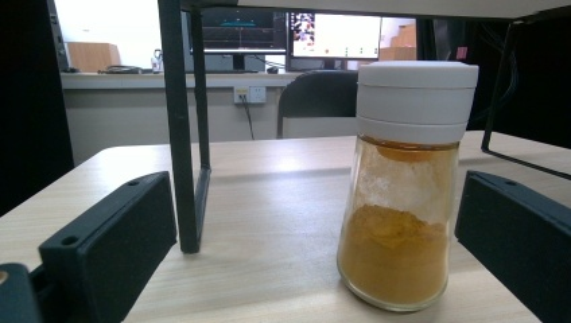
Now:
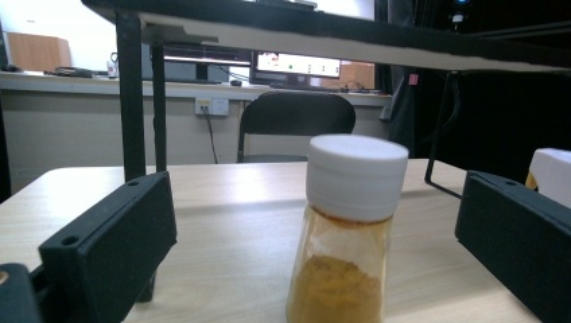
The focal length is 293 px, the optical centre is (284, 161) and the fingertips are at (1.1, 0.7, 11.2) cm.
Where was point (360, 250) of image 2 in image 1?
[418, 192]
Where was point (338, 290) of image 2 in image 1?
[396, 233]
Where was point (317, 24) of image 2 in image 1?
out of view
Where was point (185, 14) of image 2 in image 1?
out of view
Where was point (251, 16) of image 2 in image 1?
out of view
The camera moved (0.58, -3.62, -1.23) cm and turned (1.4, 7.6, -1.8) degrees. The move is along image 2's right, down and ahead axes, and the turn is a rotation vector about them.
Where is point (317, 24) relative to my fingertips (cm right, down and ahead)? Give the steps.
Match in image 1: out of view, so can't triangulate
Estimated depth ≈ 20.6 cm
Right of the camera = (x - centre x) × depth / focal length = (317 - 284) × 20.6 / 293 = 2.3 cm
Down from the camera = (y - centre y) × depth / focal length = (24 - 161) × 20.6 / 293 = -9.6 cm
From the fingertips = (right, down, depth) - fingertips = (2.3, -9.6, 20.6) - (1.1, 0.7, 11.2) = (1.2, -10.3, 9.4) cm
Is that point where the fingertips would close? no
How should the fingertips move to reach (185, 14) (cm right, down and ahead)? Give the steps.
Match in image 1: out of view, so can't triangulate
Estimated depth ≈ 18.2 cm
Right of the camera = (x - centre x) × depth / focal length = (185 - 284) × 18.2 / 293 = -6.1 cm
Down from the camera = (y - centre y) × depth / focal length = (14 - 161) × 18.2 / 293 = -9.1 cm
From the fingertips = (right, down, depth) - fingertips = (-6.1, -9.1, 18.2) - (1.1, 0.7, 11.2) = (-7.2, -9.8, 7.0) cm
Is that point where the fingertips would close? no
